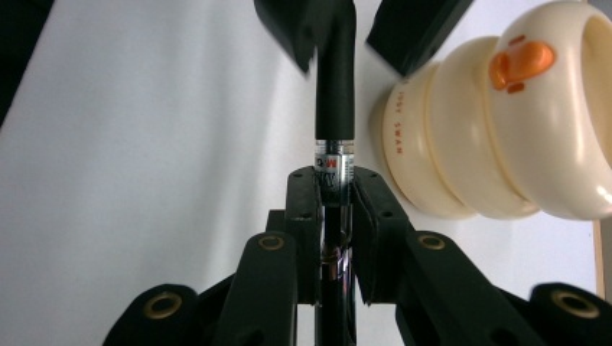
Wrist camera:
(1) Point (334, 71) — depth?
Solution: About 2.9 inches.
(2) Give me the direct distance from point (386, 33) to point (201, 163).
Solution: About 3.6 inches.
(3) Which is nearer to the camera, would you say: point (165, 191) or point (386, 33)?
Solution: Point (386, 33).
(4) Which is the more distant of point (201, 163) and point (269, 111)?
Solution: Point (269, 111).
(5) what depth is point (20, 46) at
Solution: About 4.3 inches.
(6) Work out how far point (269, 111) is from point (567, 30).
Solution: About 5.1 inches.
